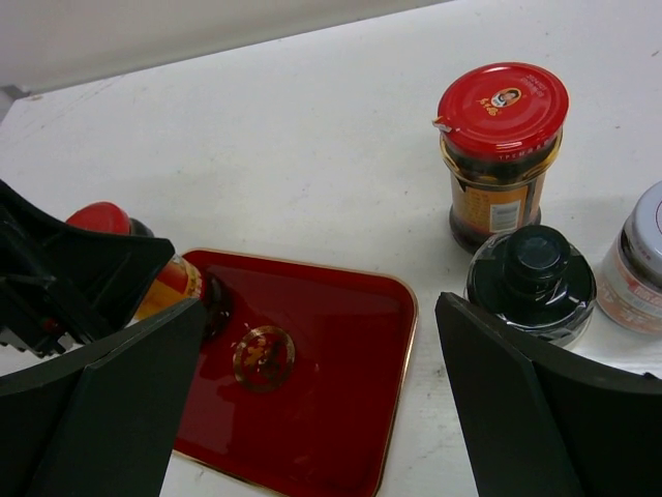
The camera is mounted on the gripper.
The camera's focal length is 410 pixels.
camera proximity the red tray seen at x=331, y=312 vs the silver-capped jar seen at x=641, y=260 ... silver-capped jar
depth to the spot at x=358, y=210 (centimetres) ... 38
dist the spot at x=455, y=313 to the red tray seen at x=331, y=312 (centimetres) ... 22
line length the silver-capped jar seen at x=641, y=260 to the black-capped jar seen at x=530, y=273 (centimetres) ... 9
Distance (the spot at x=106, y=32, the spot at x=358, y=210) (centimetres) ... 53
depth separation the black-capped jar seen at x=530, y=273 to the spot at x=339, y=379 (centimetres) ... 14
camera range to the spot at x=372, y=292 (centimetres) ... 33
